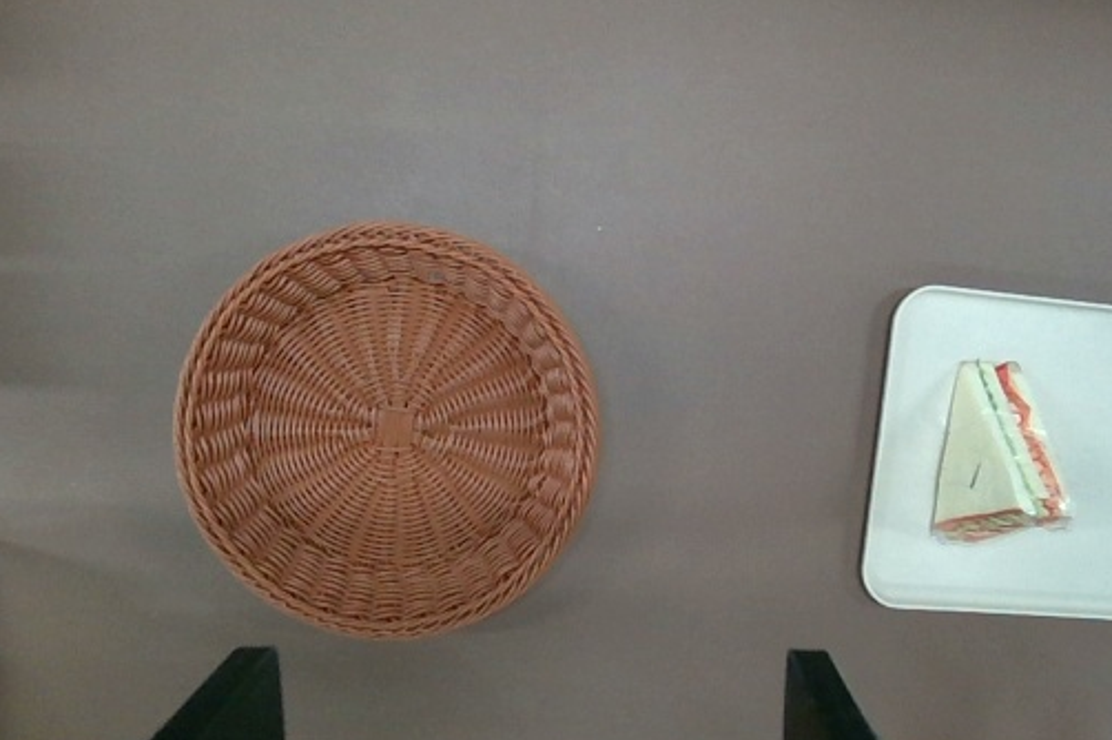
Prompt: For this image, determine the depth of the basket. (in cm)
Response: About 63.8 cm

Prompt: How wide does the basket measure, in cm?
Response: About 28.8 cm

